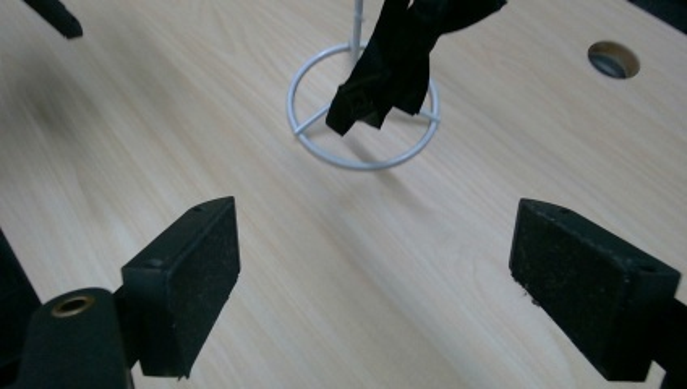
| 3D distance between point [133, 245] and point [657, 292] | 11.9 inches |
| closer: point [465, 302] or point [548, 65] | point [465, 302] |
| z offset point [501, 216] from point [657, 292] | 8.6 inches |
| true distance point [268, 346] to point [501, 216] | 8.0 inches |
| point [133, 245] distance from lens | 10.6 inches |
| range point [465, 302] to point [548, 65] | 9.8 inches |
| distance camera to point [341, 336] | 9.7 inches |
